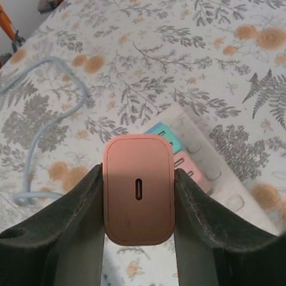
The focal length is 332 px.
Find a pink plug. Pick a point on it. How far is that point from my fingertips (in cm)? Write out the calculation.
Where the fingertips would meet: pixel (139, 175), depth: about 14.9 cm
Pink plug: pixel (139, 172), depth: about 12.7 cm
Forward = object depth - fingertip depth = 12.7 - 14.9 = -2.2 cm
Right of the fingertips: about 0.0 cm
Down from the fingertips: about -0.4 cm
Total distance = sqrt(forward^2 + right^2 + down^2) = sqrt((-2.2)^2 + 0.0^2 + (-0.4)^2) = 2.2 cm
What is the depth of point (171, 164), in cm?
12.7
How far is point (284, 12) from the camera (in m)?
0.477
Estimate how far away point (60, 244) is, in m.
0.067
